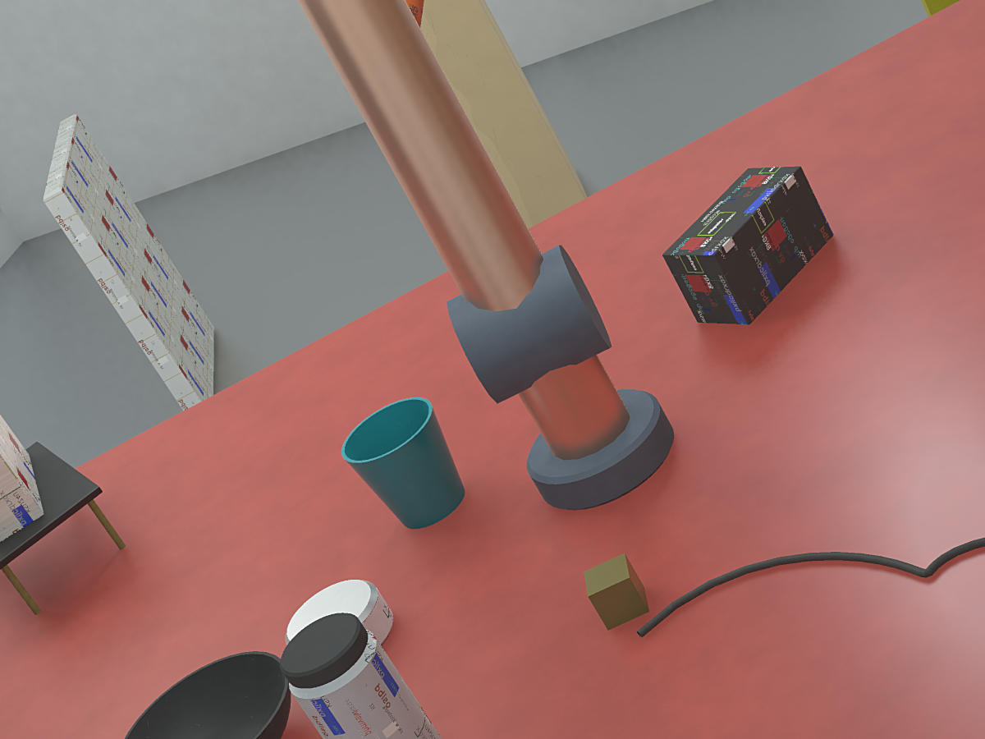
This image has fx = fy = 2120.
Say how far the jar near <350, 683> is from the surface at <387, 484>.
0.35 meters
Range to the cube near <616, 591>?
1.54 meters
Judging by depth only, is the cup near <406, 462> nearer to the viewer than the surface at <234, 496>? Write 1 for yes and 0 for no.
1
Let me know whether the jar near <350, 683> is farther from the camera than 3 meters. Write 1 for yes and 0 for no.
0
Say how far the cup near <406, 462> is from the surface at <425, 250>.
2.76 meters
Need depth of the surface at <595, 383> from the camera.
1.69 meters
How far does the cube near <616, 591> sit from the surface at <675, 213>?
0.65 meters
